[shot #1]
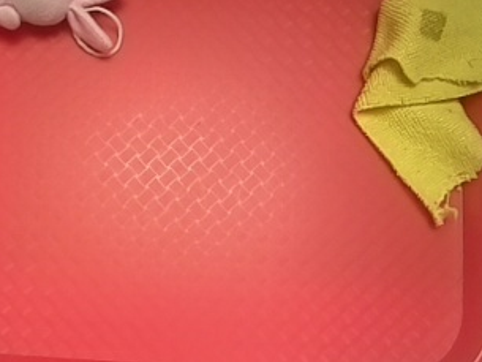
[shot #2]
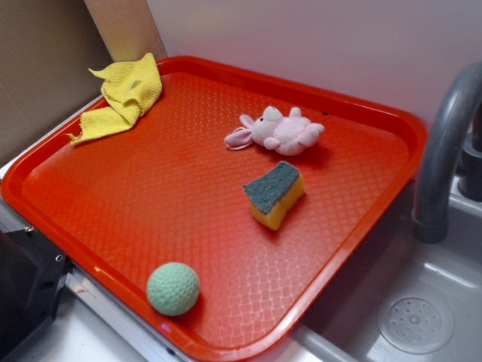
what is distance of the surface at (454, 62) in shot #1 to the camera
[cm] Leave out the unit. 33.7
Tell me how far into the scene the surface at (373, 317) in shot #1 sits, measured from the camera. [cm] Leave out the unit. 31.0
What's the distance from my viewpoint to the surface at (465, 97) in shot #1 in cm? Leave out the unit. 34.7
